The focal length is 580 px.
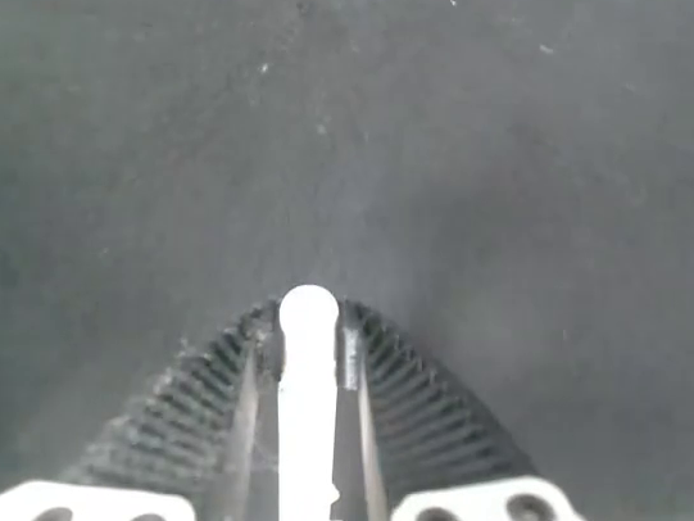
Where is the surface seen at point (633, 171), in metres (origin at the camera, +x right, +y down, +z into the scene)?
(0.080, -0.025, 0.165)

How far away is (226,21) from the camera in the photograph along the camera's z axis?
0.148 m

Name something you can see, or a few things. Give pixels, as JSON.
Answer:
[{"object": "white stick", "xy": [311, 427]}]

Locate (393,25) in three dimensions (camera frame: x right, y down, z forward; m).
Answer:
(0.012, -0.061, 0.149)

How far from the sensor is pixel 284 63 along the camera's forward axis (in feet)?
0.498

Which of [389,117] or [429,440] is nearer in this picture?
[429,440]

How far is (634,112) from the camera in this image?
15.8cm

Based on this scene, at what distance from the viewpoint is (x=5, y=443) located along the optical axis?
0.194 metres

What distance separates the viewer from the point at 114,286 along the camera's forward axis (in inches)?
6.88

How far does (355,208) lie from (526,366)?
0.076m

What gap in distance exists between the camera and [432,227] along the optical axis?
6.68 inches

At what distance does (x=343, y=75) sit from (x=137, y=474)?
0.109 meters

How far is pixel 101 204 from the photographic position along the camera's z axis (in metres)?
0.165

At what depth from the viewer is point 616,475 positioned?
0.204 m

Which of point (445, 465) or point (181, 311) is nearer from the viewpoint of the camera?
point (445, 465)

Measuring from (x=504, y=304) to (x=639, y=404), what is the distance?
5.9cm

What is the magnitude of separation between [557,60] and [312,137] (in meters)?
0.068

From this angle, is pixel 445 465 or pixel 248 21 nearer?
pixel 445 465
